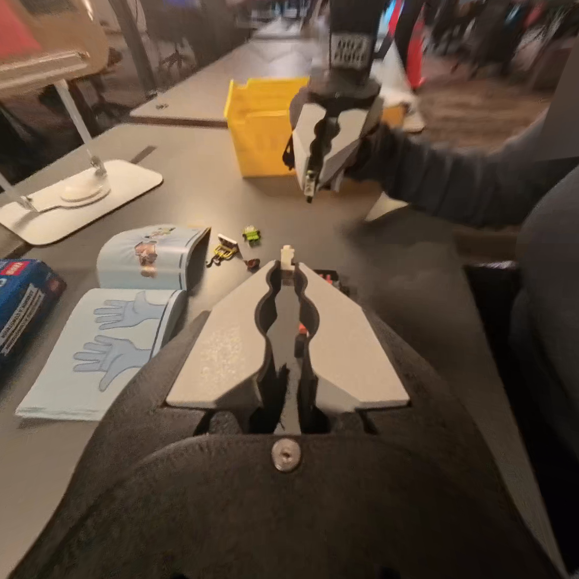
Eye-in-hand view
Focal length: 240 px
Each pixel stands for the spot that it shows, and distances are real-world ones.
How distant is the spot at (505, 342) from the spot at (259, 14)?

265.9 centimetres

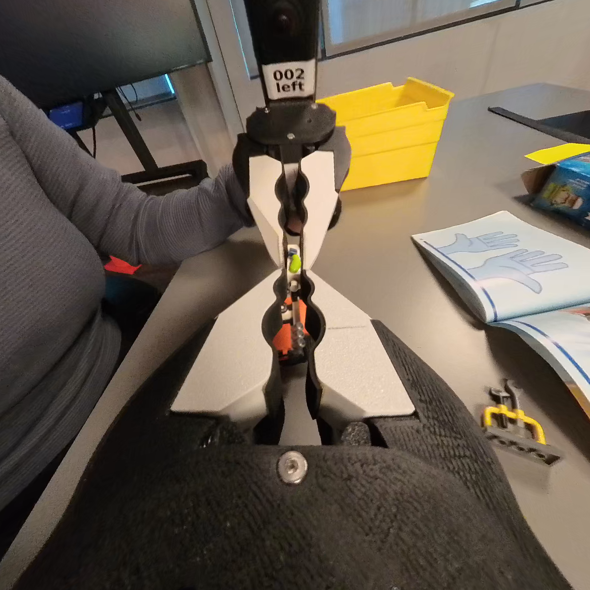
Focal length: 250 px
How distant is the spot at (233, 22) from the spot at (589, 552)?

317.4 centimetres

